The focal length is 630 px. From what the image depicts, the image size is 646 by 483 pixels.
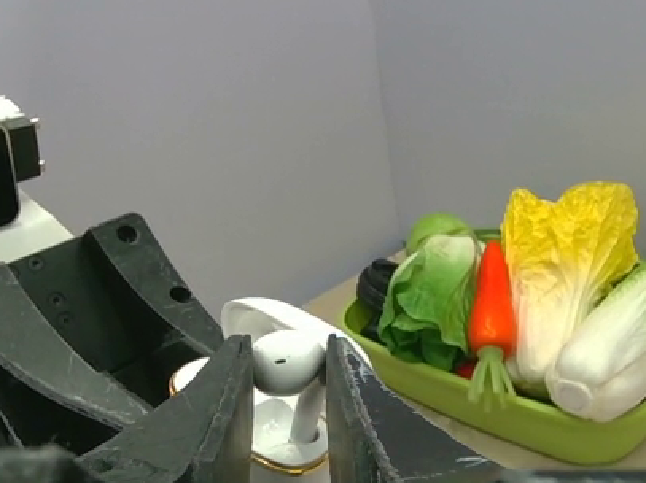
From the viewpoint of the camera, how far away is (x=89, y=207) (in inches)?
29.17

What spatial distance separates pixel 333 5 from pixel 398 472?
35.31 inches

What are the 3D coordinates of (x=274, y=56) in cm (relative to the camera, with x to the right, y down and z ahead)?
(-6.6, -24.8, 85.2)

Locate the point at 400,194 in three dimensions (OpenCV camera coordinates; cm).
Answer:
(12.4, -7.5, 103.0)

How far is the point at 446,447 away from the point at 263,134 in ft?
2.662

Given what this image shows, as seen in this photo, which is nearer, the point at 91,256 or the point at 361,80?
the point at 91,256

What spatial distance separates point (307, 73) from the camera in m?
0.891

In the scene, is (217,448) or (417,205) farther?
(417,205)

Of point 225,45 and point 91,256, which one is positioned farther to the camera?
point 225,45

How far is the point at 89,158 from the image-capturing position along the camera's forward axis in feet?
2.393

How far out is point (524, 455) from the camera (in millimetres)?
586

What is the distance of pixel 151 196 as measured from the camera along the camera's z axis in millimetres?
786

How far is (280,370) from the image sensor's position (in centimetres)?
13.8

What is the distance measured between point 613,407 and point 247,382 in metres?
0.439

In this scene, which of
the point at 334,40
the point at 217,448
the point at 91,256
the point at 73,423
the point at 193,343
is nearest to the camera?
the point at 217,448

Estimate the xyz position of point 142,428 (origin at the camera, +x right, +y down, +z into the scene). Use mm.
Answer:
(-26, 27, 87)

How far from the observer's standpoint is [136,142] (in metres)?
0.760

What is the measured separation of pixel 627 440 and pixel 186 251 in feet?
1.826

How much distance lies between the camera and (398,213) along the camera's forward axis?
1.051 metres

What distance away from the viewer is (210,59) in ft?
2.615

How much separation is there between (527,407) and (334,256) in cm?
49.7

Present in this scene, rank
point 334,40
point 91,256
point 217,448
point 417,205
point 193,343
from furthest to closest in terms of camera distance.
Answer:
point 417,205, point 334,40, point 91,256, point 193,343, point 217,448

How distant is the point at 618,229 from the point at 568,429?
0.191 metres
